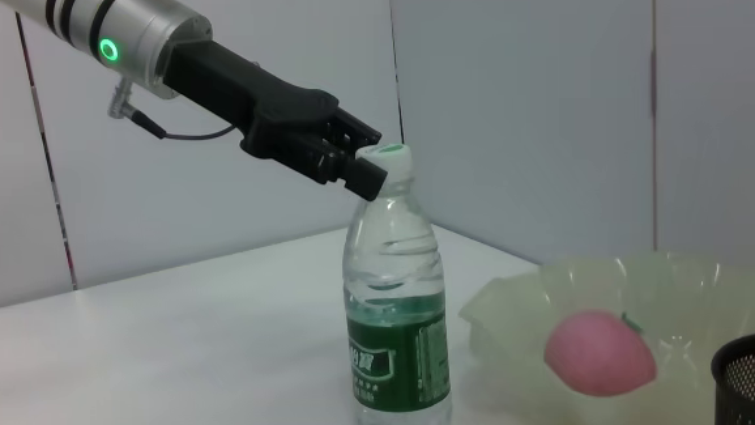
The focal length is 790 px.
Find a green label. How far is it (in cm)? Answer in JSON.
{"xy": [399, 362], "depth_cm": 45.2}
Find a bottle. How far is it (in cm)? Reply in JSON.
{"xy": [393, 275], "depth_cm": 44.5}
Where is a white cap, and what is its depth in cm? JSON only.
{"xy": [393, 157], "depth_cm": 43.8}
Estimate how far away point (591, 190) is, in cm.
67.8
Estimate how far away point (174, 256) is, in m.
0.885
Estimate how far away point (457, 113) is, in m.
0.846
